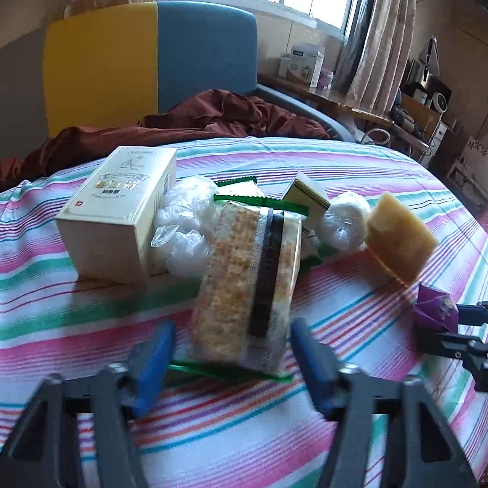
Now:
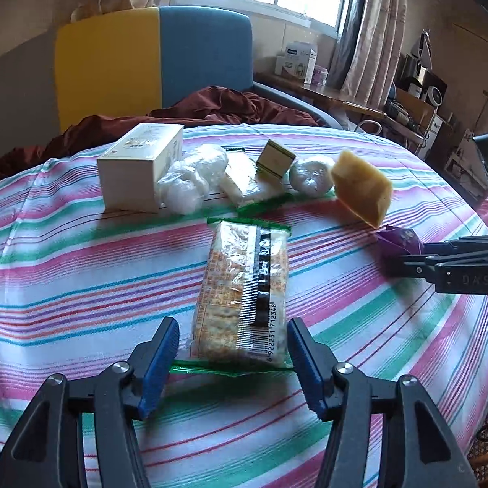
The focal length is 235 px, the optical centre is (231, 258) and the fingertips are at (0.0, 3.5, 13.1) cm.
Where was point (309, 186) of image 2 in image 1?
[340, 240]
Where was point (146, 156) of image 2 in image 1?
[123, 217]
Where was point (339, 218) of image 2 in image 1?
[370, 279]
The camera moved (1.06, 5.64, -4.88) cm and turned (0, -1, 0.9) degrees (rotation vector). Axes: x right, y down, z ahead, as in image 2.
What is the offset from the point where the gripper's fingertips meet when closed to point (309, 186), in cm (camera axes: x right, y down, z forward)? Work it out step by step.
Same point in image 1: (340, 240)
Lens distortion: too large to triangulate
Estimated depth ~ 21.8 cm
Right of the camera ~ 7.7 cm
Down from the camera ~ -7.2 cm
From the fingertips = (right, down, depth) - fingertips = (7.7, -7.2, 21.8) - (0.0, 3.5, 13.1) = (7.7, -10.7, 8.7) cm
If I closed now, would that point be between the fingertips? no
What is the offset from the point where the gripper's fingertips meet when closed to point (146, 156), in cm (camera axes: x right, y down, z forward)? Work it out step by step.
Same point in image 1: (123, 217)
Lens distortion: too large to triangulate
Estimated depth ~ 15.6 cm
Right of the camera ~ -6.4 cm
Down from the camera ~ -7.6 cm
From the fingertips = (right, down, depth) - fingertips = (-6.4, -7.6, 15.6) - (0.0, 3.5, 13.1) = (-6.4, -11.1, 2.5) cm
If I closed now, would that point be between the fingertips? no
